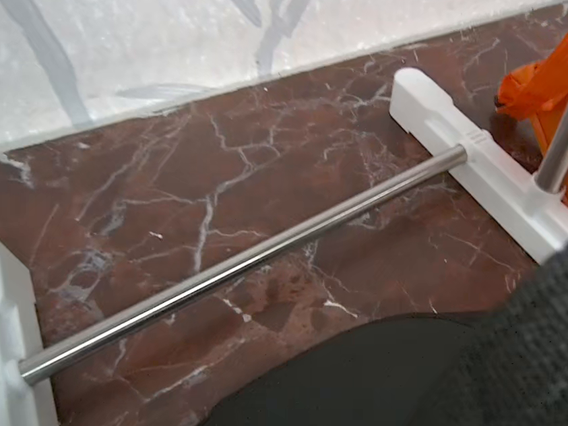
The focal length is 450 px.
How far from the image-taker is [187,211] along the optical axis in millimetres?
420

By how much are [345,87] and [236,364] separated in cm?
31.3

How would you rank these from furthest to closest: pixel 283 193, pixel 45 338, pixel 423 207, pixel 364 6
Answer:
pixel 364 6 > pixel 283 193 > pixel 423 207 > pixel 45 338

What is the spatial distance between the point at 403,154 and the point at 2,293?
331mm

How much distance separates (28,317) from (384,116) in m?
0.34

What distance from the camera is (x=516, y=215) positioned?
342 millimetres

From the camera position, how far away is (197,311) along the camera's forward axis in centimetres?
35.7

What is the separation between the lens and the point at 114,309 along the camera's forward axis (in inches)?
14.47

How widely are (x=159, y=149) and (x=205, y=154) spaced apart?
4.6cm

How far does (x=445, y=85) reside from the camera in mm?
498

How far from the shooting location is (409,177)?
1.200ft

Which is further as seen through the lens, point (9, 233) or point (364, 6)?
point (364, 6)

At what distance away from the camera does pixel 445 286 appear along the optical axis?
34.1 cm

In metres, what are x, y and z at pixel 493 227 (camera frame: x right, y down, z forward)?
(0.184, 0.012, 0.370)

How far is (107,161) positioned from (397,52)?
34.4 cm

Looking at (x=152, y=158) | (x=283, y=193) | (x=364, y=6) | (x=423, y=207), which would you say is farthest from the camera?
(x=364, y=6)

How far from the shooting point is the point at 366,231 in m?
0.38

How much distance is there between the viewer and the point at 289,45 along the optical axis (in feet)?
1.82

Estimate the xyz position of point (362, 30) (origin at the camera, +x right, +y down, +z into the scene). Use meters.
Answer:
(0.105, -0.220, 0.573)

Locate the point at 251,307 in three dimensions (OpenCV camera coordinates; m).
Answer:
(-0.021, 0.066, 0.353)

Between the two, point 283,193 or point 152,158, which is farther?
point 152,158

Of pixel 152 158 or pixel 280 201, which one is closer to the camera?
pixel 280 201

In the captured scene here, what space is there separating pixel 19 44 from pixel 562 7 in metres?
0.66
